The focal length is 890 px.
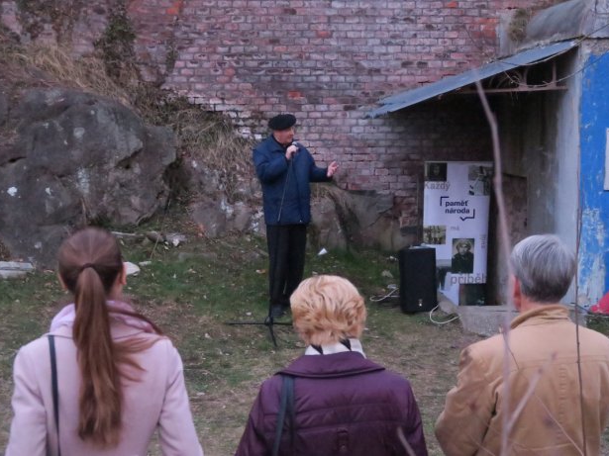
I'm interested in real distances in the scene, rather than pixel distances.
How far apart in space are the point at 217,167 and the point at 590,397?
24.9ft

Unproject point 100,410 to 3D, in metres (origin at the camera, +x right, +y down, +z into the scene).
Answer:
(-0.57, 0.51, 2.50)

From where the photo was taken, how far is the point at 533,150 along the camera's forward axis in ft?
30.4

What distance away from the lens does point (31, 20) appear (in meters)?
10.0

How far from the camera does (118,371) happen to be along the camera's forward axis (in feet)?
8.49

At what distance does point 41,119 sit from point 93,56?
1.43 metres

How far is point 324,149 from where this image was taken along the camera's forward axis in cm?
1030

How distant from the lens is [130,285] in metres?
8.17

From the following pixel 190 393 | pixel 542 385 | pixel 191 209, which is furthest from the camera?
pixel 191 209

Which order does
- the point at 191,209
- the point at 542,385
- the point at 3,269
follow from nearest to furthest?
the point at 542,385, the point at 3,269, the point at 191,209

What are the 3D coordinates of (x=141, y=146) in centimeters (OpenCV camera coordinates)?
(-172, -85, 936)

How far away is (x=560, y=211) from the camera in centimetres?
848

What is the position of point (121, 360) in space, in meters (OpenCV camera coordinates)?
(-0.54, 0.39, 2.60)

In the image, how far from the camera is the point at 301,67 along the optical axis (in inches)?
401

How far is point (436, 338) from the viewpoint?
25.5 feet

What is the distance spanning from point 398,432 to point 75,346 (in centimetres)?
96

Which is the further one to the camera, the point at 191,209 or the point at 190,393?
the point at 191,209

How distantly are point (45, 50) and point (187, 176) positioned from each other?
6.89 ft

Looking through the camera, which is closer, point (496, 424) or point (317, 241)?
point (496, 424)

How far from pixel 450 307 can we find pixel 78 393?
6.28 meters

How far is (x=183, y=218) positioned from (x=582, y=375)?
7.23 metres

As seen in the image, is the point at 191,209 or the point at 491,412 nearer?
the point at 491,412

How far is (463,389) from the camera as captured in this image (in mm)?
2702
